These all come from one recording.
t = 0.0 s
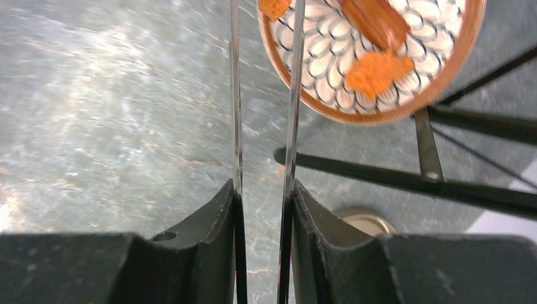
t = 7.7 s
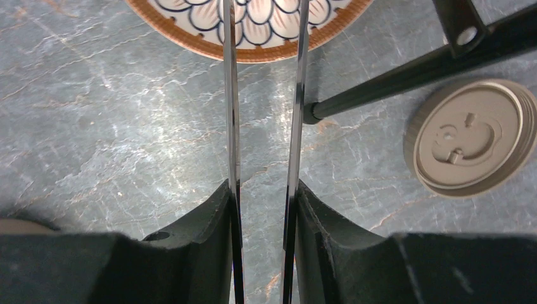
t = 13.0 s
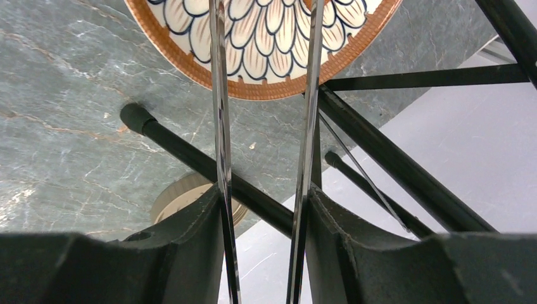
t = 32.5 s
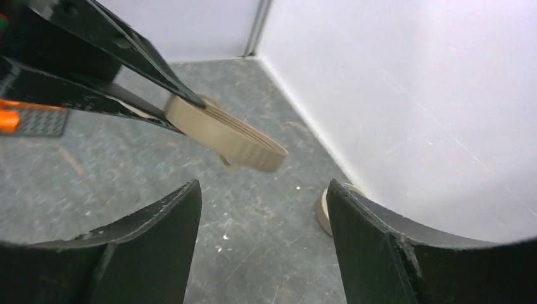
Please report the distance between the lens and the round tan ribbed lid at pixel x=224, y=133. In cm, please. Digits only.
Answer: 19.1
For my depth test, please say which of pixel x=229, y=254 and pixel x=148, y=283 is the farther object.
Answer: pixel x=229, y=254
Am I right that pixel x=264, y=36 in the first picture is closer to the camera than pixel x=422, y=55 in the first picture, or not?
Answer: Yes.
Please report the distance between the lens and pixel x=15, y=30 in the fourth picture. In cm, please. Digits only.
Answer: 13.7
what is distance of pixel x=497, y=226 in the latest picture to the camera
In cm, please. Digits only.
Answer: 47.5
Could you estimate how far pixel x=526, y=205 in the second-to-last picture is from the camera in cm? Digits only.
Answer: 32.2
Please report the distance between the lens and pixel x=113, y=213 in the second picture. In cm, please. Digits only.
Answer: 28.1
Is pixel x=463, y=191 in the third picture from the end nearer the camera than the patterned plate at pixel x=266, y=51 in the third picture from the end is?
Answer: No.
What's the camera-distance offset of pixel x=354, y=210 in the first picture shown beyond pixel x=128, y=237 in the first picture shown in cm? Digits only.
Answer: 29.2
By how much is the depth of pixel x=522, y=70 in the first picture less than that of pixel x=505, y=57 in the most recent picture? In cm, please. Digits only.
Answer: 11.2
